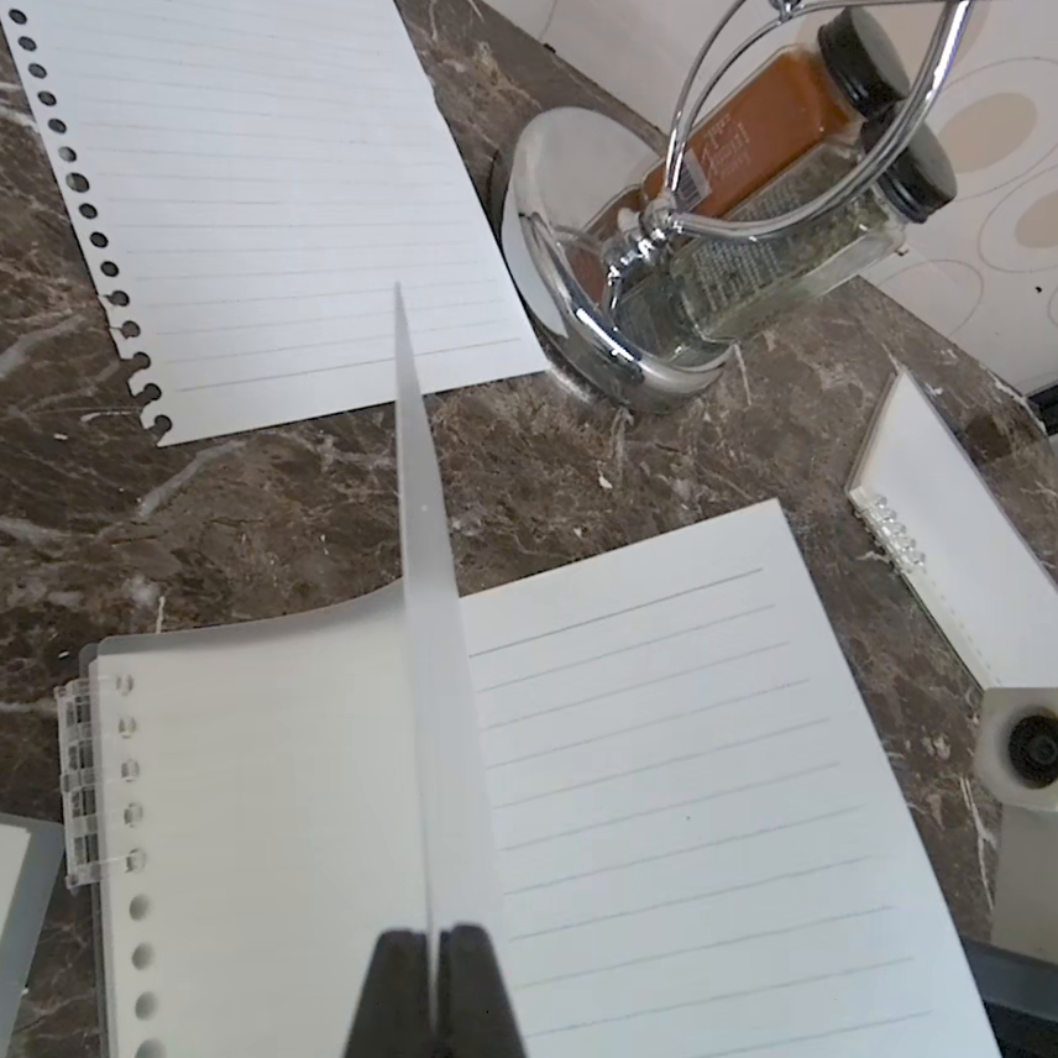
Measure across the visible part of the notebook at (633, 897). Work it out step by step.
True size: about 19.3 cm
Endpoints: (101, 949), (930, 869)
Size in the image = sqrt((930 - 101)^2 + (949 - 869)^2) = 833 px
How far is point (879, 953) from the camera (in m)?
0.190
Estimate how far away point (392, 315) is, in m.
0.308
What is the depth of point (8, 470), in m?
0.212
